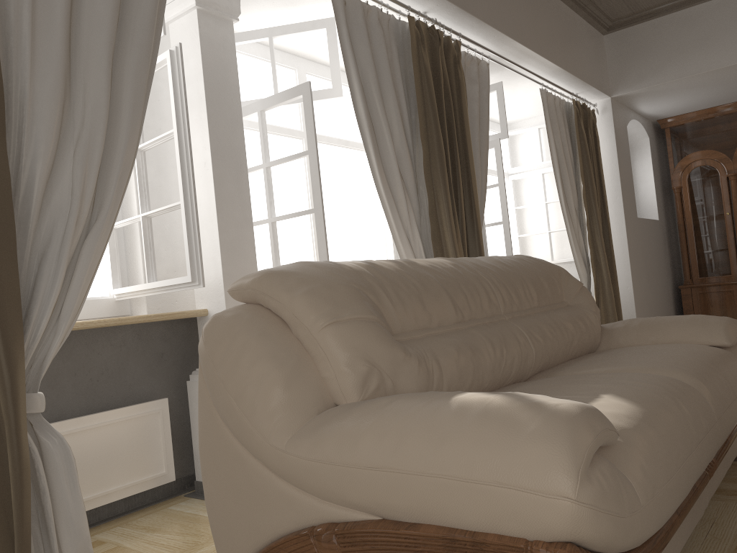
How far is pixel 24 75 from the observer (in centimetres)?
177

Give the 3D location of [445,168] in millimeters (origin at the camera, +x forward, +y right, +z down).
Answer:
(3267, 392, -551)

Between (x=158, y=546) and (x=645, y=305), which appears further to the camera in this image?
(x=645, y=305)

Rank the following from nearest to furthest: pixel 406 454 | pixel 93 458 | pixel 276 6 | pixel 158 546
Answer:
1. pixel 406 454
2. pixel 158 546
3. pixel 93 458
4. pixel 276 6

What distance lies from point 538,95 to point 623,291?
1868mm

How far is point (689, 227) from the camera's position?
6.59m

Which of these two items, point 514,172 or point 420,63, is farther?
point 514,172

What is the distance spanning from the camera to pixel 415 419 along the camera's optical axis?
1.24m

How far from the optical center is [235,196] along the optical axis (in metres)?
2.80

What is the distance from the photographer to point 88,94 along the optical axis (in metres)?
1.91

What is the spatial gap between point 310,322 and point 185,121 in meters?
1.20

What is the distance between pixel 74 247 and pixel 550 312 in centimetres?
169

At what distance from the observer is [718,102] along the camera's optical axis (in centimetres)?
622

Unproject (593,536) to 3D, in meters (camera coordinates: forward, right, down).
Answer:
(1.03, 0.36, 0.42)

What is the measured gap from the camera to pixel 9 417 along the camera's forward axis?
157cm

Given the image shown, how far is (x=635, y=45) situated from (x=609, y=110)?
0.57m

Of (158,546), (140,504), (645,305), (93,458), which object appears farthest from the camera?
(645,305)

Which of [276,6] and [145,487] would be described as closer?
[145,487]

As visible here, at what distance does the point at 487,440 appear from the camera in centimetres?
112

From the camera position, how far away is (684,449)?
1.48 m

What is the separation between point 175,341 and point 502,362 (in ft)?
5.25

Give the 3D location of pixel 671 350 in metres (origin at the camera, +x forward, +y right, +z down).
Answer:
(2.27, 1.08, 0.26)

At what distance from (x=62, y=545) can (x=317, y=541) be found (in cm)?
86
